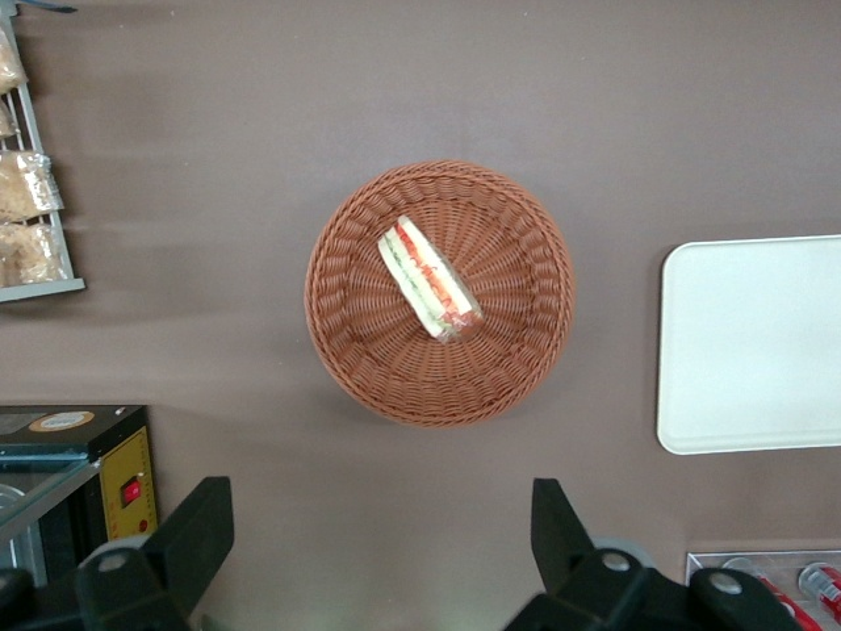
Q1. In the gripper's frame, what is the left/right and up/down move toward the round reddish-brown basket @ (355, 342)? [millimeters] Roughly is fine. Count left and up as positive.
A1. [66, -44]

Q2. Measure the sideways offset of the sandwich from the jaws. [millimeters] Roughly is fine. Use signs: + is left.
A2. -18

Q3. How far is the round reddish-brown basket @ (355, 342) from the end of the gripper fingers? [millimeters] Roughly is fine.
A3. 445

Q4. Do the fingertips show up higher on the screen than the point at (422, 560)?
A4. yes

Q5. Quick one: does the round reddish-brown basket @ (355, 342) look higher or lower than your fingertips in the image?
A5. higher

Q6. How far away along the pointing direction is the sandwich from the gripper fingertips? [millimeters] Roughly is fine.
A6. 350

